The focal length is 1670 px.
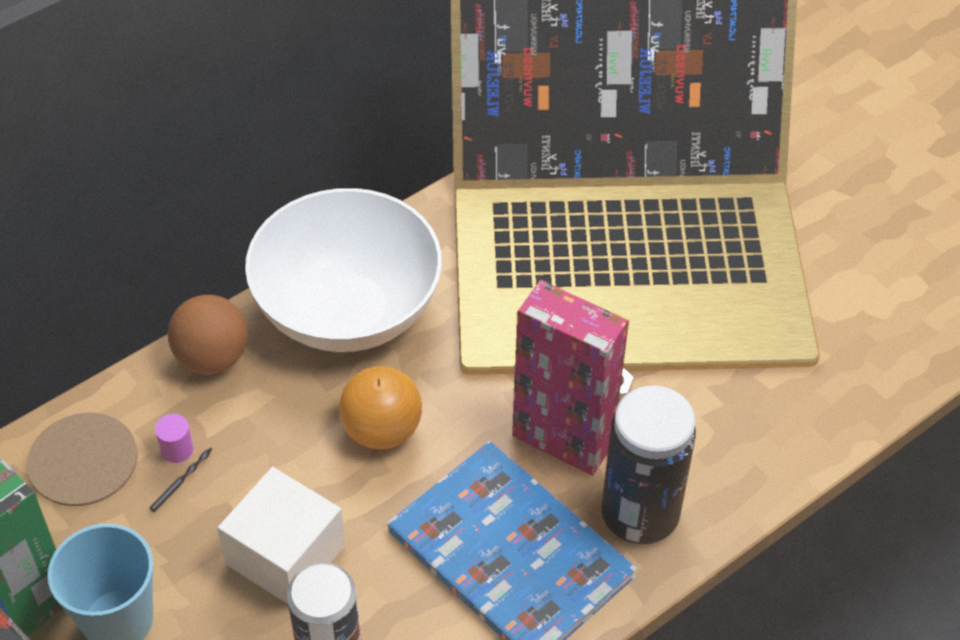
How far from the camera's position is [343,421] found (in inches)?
58.62

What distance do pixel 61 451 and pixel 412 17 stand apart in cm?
65.7

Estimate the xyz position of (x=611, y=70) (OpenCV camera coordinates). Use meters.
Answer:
(0.130, -0.247, 1.656)

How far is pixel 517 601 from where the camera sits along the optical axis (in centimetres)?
140.8

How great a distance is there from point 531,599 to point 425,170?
2.627ft

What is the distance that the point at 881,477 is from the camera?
2222mm

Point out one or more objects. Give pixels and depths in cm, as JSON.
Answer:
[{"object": "box", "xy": [280, 532], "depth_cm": 139.2}, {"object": "cup", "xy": [105, 582], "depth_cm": 141.2}]

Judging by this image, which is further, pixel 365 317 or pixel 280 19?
pixel 280 19

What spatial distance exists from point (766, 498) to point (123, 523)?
0.569 metres

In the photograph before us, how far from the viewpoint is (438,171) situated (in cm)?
210.0

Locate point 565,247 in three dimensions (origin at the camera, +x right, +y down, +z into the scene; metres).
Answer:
(0.084, -0.071, 1.650)

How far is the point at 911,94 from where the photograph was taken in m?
1.803

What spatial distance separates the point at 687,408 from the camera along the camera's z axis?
1.366 metres

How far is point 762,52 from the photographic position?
5.428 ft

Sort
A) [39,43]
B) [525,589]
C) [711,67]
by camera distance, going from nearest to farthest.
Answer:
[525,589] → [39,43] → [711,67]

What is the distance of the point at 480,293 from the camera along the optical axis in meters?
1.615

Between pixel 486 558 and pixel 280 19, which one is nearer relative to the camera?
pixel 486 558

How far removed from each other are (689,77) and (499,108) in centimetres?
19.1
